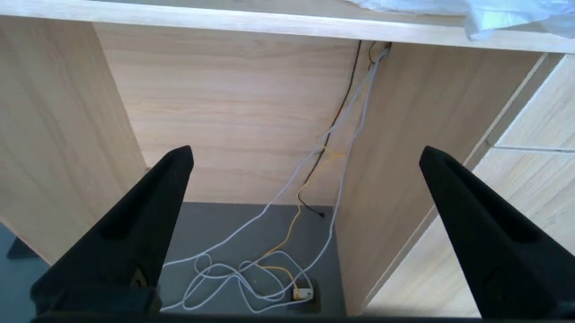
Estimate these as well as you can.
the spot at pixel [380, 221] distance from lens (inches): 29.1
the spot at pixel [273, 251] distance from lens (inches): 42.8
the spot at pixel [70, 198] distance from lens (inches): 26.8
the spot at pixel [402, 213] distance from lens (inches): 24.8
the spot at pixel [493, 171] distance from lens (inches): 16.5
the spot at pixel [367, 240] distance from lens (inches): 32.3
